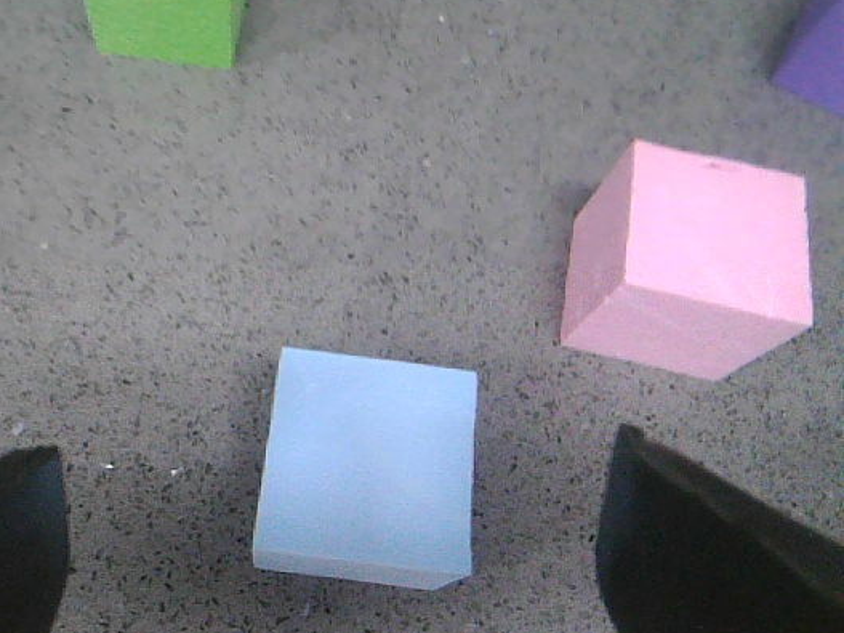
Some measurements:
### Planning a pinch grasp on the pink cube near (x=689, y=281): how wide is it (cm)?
8.4 centimetres.

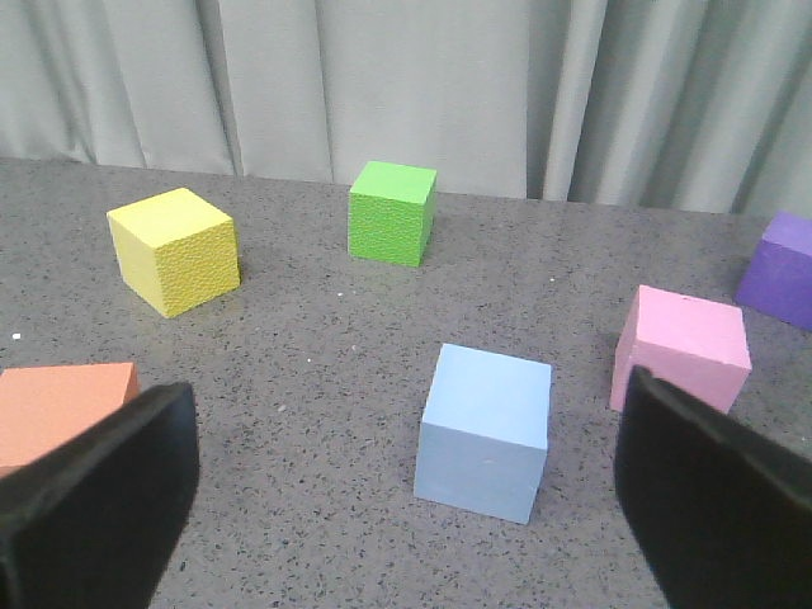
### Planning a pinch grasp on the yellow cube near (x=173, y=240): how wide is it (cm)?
8.9 centimetres.

